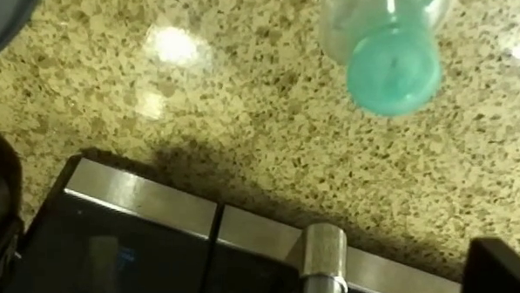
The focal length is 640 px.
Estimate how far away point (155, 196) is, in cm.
30.7
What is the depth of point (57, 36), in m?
0.302
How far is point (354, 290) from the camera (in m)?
0.296
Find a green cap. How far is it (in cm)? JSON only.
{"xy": [395, 71], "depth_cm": 15.8}
